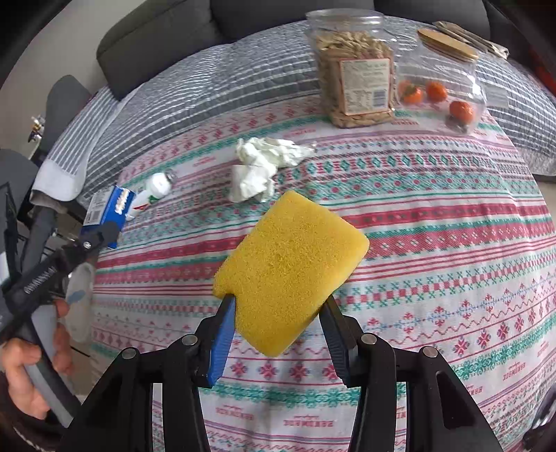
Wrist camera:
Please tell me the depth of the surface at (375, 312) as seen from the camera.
0.153 meters
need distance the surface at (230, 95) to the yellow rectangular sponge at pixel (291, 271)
0.338 meters
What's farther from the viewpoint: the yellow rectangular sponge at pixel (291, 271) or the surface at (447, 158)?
the surface at (447, 158)
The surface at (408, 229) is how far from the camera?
0.169 meters
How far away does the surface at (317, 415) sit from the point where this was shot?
0.132 meters
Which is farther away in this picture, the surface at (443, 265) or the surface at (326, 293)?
the surface at (443, 265)
